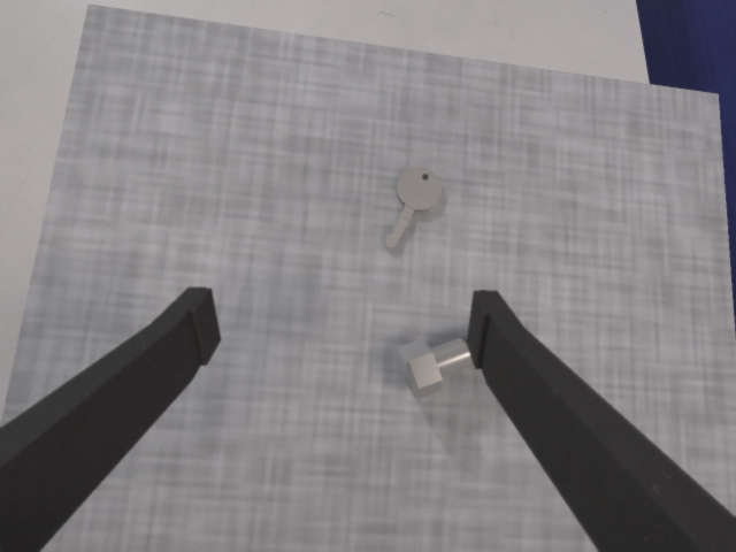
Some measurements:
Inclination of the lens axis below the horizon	79 degrees
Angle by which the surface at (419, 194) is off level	0 degrees
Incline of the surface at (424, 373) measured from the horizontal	0 degrees
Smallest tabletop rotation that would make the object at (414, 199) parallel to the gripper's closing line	53 degrees
